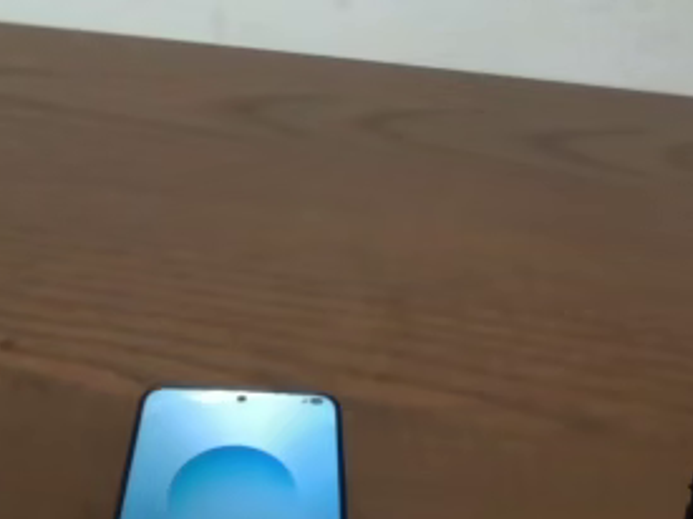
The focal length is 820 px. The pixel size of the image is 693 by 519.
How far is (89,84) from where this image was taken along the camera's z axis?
1.713 ft

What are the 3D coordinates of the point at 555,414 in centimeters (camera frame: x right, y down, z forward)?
(8.4, 6.2, 33.8)

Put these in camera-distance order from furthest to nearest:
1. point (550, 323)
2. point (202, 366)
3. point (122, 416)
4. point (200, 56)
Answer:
point (200, 56) > point (550, 323) > point (202, 366) > point (122, 416)

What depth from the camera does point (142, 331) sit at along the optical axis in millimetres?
347

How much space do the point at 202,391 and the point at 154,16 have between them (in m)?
0.364

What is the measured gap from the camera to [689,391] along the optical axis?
14.14 inches

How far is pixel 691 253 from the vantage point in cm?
44.7

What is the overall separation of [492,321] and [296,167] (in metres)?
0.155

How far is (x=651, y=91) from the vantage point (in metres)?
0.629

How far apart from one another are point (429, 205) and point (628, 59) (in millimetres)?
261

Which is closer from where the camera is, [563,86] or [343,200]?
[343,200]

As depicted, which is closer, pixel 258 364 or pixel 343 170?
pixel 258 364

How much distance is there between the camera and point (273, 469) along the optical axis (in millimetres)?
287

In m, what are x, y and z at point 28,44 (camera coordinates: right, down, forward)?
(-0.223, -0.152, 0.560)

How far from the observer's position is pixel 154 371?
32.9 cm

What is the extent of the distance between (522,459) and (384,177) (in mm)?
203

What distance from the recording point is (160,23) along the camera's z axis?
0.587m

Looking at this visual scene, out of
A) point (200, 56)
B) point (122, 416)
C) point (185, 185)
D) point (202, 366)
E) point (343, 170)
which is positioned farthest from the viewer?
point (200, 56)

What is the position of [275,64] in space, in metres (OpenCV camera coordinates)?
(-0.051, -0.141, 0.582)

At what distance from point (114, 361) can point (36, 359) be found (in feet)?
0.100

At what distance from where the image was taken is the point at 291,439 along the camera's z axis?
0.979 feet

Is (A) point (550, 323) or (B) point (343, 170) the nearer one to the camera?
(A) point (550, 323)

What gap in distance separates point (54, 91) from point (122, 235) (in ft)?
0.539
